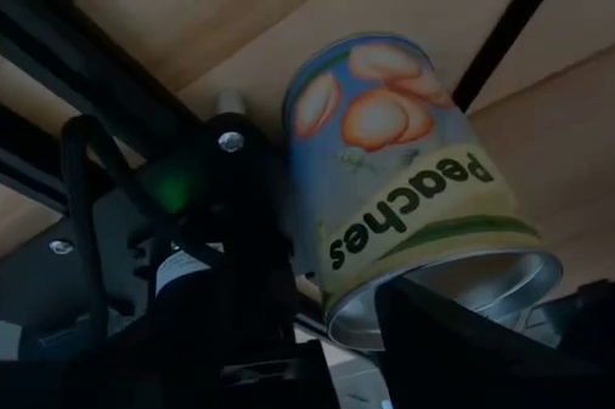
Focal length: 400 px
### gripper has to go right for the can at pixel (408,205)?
Yes

